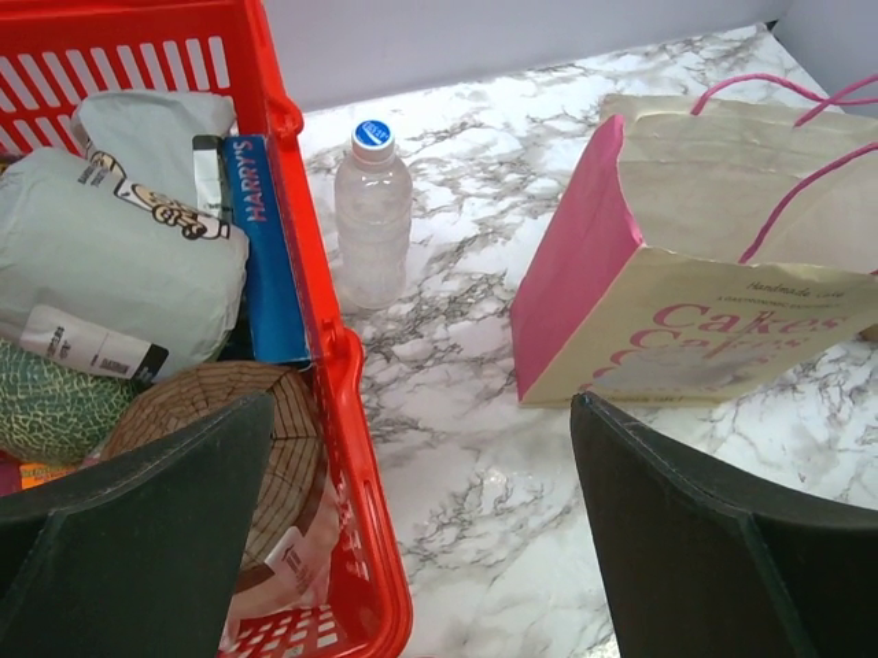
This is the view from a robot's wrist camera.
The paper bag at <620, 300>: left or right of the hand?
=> right
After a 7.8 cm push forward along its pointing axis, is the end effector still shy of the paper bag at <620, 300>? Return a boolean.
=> True
